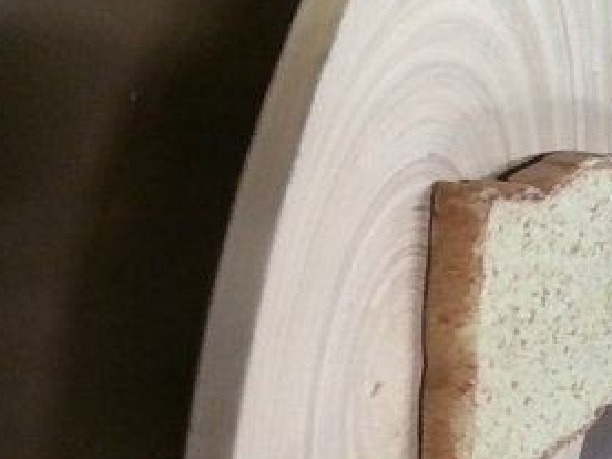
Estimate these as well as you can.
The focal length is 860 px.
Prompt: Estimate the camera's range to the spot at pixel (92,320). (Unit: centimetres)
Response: 17.1 cm

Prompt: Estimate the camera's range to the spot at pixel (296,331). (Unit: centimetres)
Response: 18.7 cm

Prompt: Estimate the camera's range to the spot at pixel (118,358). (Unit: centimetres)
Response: 17.8 cm

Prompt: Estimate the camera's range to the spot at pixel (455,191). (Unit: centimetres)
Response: 24.7 cm

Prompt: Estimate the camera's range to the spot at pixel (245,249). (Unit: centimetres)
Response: 12.4 cm

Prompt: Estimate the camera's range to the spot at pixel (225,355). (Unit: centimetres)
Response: 12.2 cm

